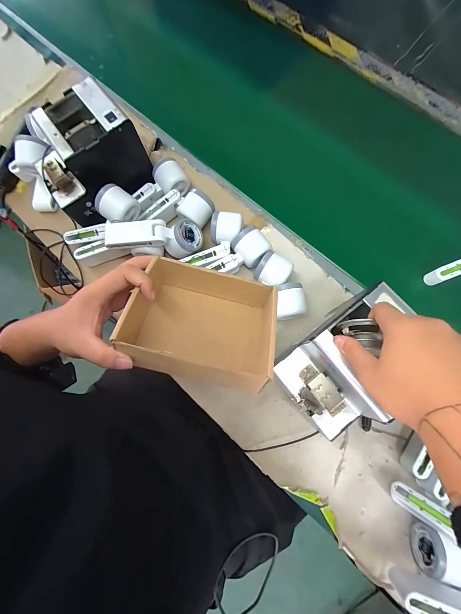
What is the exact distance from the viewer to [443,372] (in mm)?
194

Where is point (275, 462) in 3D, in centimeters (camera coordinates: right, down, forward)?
(7.2, 25.0, 41.0)

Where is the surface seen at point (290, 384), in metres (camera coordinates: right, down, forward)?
(0.085, 0.110, 0.362)

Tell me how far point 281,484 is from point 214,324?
0.916 feet

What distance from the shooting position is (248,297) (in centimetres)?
35.4

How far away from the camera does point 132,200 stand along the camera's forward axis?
0.45 m

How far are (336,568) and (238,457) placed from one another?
1.03m

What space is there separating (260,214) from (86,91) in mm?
359

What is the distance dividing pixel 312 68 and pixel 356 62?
0.475ft

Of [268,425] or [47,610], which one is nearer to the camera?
[47,610]

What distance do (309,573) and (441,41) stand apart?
1.79 m

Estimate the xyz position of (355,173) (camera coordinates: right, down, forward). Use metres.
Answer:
(0.411, -0.441, 0.841)

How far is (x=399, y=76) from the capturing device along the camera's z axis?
58.7 cm

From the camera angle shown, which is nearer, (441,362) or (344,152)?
(441,362)

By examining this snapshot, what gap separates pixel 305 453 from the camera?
411mm

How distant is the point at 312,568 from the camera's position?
1041 millimetres

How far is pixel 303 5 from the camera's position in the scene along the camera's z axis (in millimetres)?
808

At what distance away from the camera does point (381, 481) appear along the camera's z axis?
0.40 m

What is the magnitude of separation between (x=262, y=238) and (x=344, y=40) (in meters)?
0.64

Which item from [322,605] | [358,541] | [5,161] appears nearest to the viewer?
[358,541]

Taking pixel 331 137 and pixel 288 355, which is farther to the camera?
pixel 331 137

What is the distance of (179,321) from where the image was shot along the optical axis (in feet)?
1.12

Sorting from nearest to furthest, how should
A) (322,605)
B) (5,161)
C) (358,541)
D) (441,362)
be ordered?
(441,362) < (358,541) < (5,161) < (322,605)
